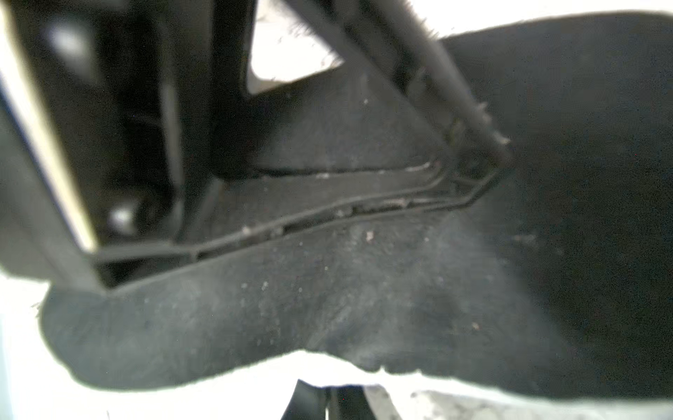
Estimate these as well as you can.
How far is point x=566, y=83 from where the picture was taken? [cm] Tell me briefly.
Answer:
From the viewpoint of this photo, point x=566, y=83 is 8.3 cm away.
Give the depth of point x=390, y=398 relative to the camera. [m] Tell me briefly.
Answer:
In this image, the depth of point x=390, y=398 is roughly 0.091 m.
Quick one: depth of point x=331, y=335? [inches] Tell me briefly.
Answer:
The z-distance from the camera to point x=331, y=335 is 3.3 in.
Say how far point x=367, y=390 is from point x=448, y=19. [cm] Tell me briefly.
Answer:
The actual distance between point x=367, y=390 and point x=448, y=19 is close to 15.4 cm.
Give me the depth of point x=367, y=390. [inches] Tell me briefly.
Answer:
Along the camera's viewing axis, point x=367, y=390 is 3.5 in out.
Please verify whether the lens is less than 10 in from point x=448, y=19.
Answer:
Yes
